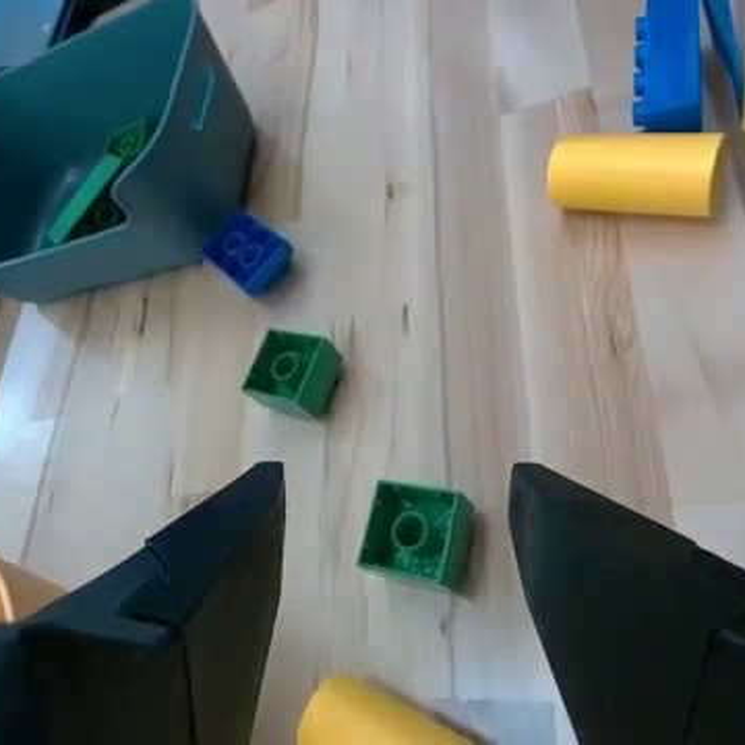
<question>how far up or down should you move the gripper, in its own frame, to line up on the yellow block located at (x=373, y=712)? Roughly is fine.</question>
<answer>Down 11 cm.</answer>
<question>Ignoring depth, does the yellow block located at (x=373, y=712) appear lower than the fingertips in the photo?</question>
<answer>Yes.</answer>
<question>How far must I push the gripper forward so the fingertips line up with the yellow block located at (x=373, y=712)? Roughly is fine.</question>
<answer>6 cm.</answer>
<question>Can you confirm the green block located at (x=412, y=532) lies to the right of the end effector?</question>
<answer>Yes.</answer>
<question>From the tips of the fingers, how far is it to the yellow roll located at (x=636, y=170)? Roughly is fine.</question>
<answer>20 cm.</answer>
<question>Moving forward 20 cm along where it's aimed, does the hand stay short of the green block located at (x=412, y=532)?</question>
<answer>No.</answer>
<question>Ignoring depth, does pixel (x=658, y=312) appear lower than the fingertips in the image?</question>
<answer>No.</answer>
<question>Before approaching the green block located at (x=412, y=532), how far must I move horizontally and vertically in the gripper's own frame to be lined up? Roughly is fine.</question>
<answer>Right 2 cm and down 8 cm.</answer>
